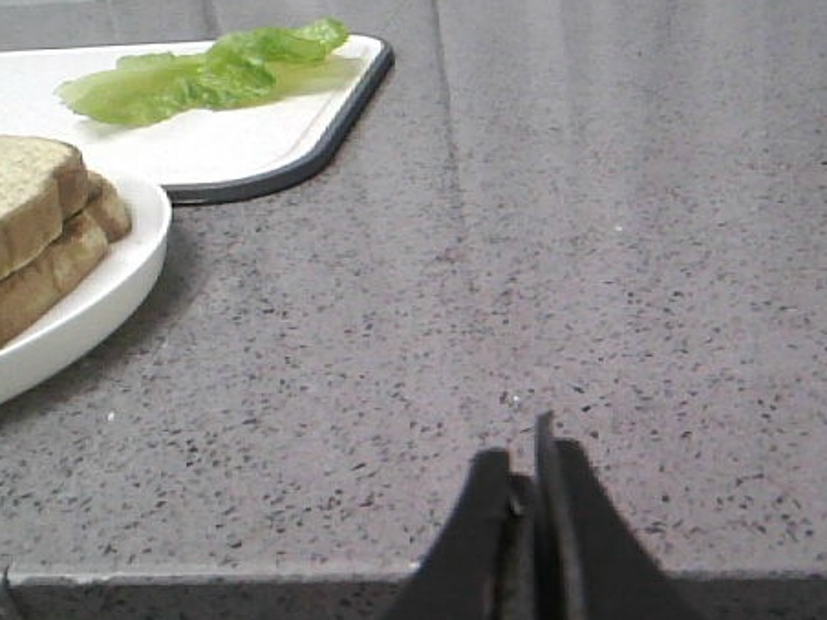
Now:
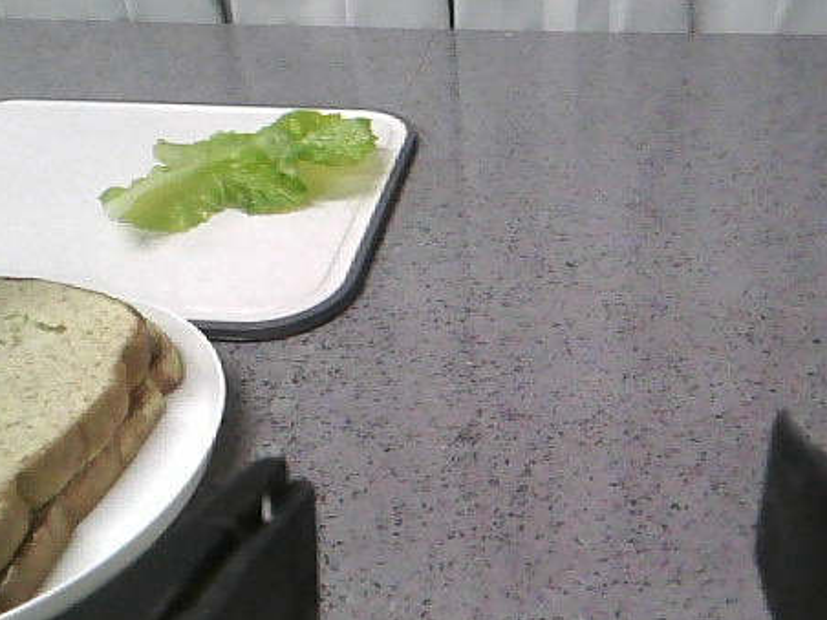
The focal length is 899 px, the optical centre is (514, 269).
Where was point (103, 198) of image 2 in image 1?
[57, 92]
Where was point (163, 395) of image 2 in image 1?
[107, 239]
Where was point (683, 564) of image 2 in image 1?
[689, 337]
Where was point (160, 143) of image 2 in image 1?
[123, 58]
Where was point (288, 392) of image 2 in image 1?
[249, 238]
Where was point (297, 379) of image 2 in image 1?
[260, 228]
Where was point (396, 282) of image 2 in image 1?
[370, 153]
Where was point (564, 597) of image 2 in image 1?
[555, 371]
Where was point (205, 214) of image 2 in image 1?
[169, 112]
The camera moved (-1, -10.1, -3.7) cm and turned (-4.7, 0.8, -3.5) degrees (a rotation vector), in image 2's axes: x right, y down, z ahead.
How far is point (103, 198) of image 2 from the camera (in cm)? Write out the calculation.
Same point in image 1: (57, 92)
Lens distortion: small
With the camera's turn undone = (57, 92) rotated by (4.7, -0.8, 3.5) degrees = (45, -17)
Parallax in y = -17 - 198 = -215 px
Pixels from centre = -17 - 269 = -286 px
Depth = (focal length * move down - pixels from centre * move ahead) / parallax = (899 * (-10.1) - (-286) * (-3.7)) / (-215) = (-9079.9 - 1058.2) / (-215) = -10138.1 / (-215) = 47.2 cm
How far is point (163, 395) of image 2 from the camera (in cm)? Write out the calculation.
Same point in image 1: (107, 239)
Lens distortion: small
With the camera's turn undone = (107, 239) rotated by (4.7, -0.8, 3.5) degrees = (94, 139)
Parallax in y = 139 - 395 = -256 px
Pixels from centre = 139 - 269 = -130 px
Depth = (focal length * move down - pixels from centre * move ahead) / parallax = (899 * (-10.1) - (-130) * (-3.7)) / (-256) = (-9079.9 - 481) / (-256) = -9560.9 / (-256) = 37.3 cm
